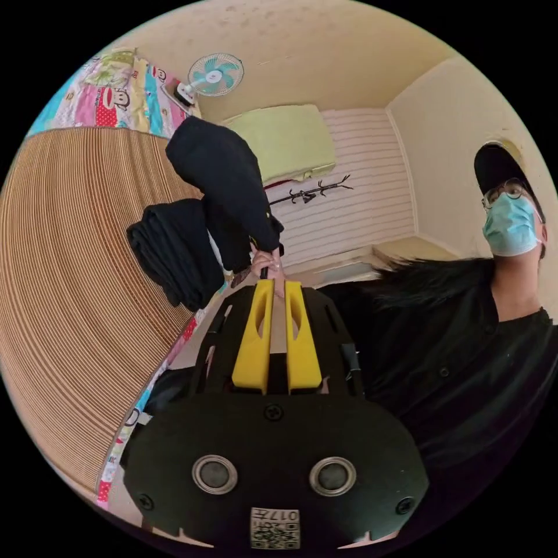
Is the spot at (301, 223) nearer the camera than the spot at (389, 254) is?
no
What's the camera depth reading for the spot at (399, 193) in feet?
about 6.0 ft
Estimate the camera's range to the spot at (400, 183). [feet]
about 5.7 ft
Check whether the distance from the camera to the spot at (317, 196) is below 10 ft.
yes
Compute the depth of the spot at (347, 186) in camera coordinates. [feet]
about 6.1 ft
How long would a straight line from the spot at (418, 220) to the spot at (400, 183) be in feet?
about 2.1 ft
